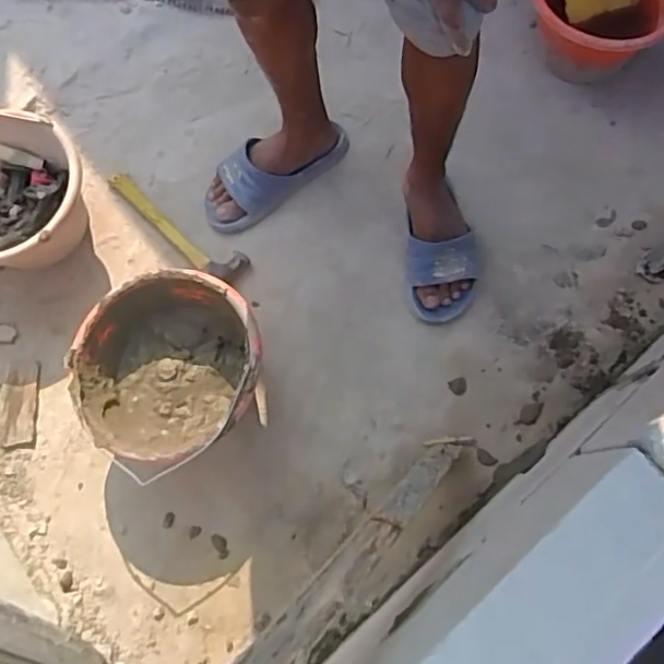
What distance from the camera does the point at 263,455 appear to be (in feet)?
3.126

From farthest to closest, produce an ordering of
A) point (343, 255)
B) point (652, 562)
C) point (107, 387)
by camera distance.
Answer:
point (343, 255)
point (107, 387)
point (652, 562)

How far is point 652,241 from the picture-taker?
95.0 cm

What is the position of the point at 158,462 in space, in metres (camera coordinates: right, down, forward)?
(-0.205, 0.151, 0.820)

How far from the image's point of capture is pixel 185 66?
1110 mm

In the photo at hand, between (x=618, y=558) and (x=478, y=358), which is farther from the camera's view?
(x=478, y=358)

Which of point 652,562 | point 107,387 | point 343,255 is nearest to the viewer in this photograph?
point 652,562

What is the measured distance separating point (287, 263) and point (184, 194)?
218 mm

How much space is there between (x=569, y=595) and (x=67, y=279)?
85.5 cm

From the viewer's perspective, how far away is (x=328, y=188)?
3.442ft

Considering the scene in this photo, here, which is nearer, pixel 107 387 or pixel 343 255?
pixel 107 387

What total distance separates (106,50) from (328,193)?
48.4cm

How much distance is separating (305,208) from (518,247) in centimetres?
35.3

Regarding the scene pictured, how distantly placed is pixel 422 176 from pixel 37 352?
63.9 cm

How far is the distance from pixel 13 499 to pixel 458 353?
0.659m

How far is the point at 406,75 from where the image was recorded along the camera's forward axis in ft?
2.490

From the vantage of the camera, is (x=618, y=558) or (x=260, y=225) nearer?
(x=618, y=558)

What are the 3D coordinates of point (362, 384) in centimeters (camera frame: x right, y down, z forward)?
(4.8, 7.3, 96.5)

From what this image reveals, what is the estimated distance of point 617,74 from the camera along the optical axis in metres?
1.010

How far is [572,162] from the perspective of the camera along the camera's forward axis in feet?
3.274

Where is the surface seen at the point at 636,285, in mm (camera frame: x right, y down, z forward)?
(471, -73, 951)

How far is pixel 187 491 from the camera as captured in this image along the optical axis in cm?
95.8

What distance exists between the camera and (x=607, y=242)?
3.188 ft
